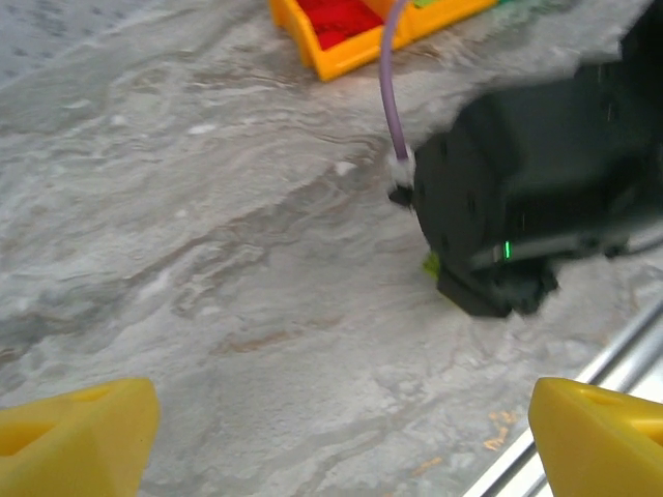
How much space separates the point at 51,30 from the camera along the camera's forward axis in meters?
0.544

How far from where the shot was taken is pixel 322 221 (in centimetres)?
41.3

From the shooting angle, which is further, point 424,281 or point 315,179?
point 315,179

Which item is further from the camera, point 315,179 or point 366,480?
point 315,179

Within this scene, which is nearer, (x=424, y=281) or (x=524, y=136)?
(x=524, y=136)

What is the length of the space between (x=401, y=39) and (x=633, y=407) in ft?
1.577

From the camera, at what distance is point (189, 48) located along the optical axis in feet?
1.771

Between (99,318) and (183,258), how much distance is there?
0.096m

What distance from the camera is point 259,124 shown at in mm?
473

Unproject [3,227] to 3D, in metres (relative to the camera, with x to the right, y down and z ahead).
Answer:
(-0.366, -0.024, 0.442)

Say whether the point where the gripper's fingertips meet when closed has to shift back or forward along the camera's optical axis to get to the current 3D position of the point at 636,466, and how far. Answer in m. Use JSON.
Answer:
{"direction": "back", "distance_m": 0.032}

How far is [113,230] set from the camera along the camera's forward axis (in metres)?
0.428

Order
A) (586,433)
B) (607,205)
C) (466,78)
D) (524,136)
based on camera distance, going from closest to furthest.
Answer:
(586,433) < (524,136) < (607,205) < (466,78)

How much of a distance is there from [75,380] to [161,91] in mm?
350

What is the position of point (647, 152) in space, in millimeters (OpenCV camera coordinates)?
(103, -32, 133)

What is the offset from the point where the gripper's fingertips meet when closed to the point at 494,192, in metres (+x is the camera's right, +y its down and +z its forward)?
(0.051, -0.054, 0.042)

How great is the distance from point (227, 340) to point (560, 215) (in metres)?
0.300

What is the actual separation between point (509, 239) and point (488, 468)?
24.3cm

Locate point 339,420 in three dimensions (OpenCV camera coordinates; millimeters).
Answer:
(2, 141, 333)

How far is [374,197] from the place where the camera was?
41.9cm

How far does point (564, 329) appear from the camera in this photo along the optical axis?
0.349 meters

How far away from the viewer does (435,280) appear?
37.7 centimetres

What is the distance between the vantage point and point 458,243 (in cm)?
16.0

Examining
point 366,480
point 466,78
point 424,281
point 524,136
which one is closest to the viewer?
point 524,136

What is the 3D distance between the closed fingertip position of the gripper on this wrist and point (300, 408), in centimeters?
26.7

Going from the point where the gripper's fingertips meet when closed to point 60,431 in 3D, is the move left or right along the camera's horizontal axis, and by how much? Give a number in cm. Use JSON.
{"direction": "left", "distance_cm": 4.7}

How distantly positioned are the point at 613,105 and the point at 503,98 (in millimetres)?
42
